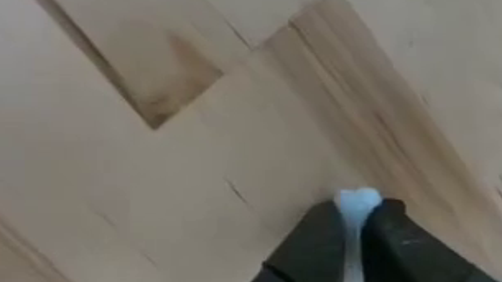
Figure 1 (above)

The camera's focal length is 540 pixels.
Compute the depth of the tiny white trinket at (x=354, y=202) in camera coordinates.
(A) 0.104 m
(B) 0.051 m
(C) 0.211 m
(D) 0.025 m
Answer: (A)
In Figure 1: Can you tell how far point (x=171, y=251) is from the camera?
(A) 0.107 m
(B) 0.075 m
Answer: (A)
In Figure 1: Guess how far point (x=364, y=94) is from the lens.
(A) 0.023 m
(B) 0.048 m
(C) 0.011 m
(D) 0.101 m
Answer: (D)
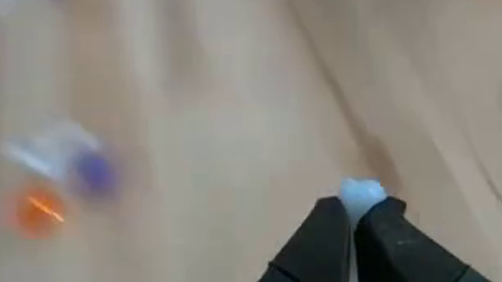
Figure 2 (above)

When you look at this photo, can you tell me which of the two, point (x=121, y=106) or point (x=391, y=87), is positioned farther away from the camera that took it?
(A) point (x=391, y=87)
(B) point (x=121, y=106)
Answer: (B)
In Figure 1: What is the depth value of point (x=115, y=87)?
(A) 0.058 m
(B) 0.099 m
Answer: (B)
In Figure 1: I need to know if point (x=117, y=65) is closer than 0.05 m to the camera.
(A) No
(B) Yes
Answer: (A)
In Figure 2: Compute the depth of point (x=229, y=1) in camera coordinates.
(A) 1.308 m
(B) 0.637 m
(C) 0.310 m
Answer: (C)
